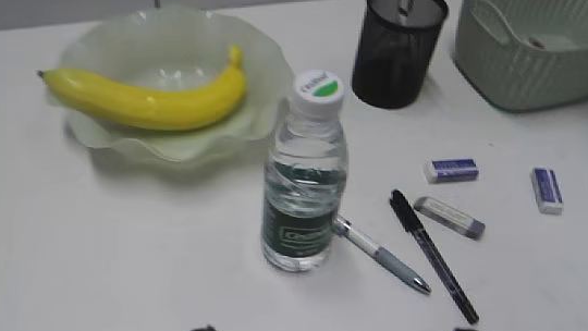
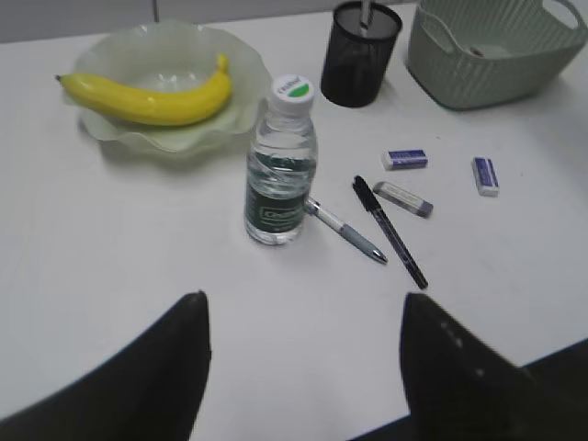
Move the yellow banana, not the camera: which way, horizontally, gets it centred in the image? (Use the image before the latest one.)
Right
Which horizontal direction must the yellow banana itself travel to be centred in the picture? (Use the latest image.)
Right
